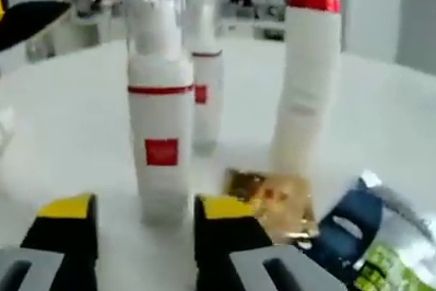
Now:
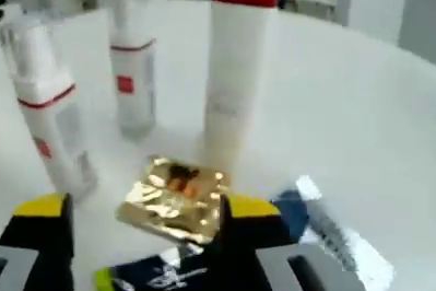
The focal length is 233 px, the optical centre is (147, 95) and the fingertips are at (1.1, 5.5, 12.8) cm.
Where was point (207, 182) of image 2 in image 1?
[292, 186]
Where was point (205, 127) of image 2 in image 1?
[278, 134]
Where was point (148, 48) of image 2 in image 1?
[219, 57]
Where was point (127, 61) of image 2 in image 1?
[203, 69]
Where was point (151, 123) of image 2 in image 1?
[217, 137]
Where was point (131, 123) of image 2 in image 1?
[201, 136]
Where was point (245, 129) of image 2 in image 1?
[317, 131]
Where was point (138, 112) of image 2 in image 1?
[210, 124]
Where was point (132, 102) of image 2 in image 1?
[206, 113]
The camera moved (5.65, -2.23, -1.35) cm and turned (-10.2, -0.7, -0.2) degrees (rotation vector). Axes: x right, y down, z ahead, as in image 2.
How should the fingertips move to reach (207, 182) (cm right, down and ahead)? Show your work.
Match in image 1: (292, 186)
Lens distortion: too large to triangulate
Depth ≈ 15.5 cm
Right of the camera ≈ 4.3 cm
Down from the camera ≈ 6.2 cm
Offset = (right, down, depth) - fingertips = (4.3, 6.2, 15.5) - (1.1, 5.5, 12.8) = (3.2, 0.7, 2.7) cm
Would the fingertips close on that exact spot? no
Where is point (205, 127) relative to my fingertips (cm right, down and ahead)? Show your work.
Match in image 1: (278, 134)
Lens distortion: too large to triangulate
Depth ≈ 16.2 cm
Right of the camera ≈ 4.2 cm
Down from the camera ≈ 2.3 cm
Offset = (right, down, depth) - fingertips = (4.2, 2.3, 16.2) - (1.1, 5.5, 12.8) = (3.1, -3.2, 3.4) cm
Would the fingertips close on that exact spot? no
